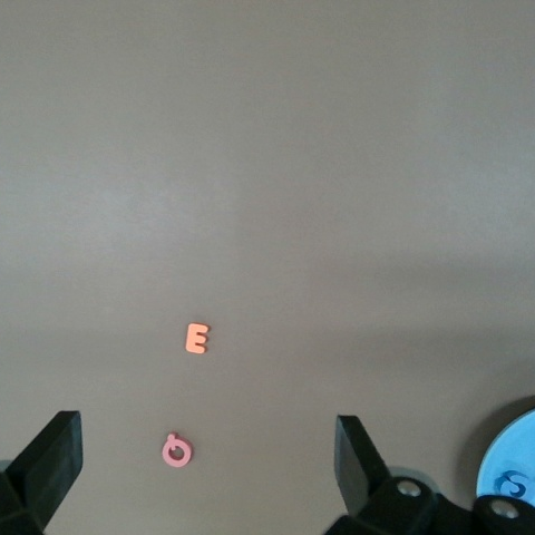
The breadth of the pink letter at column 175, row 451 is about 4 cm.
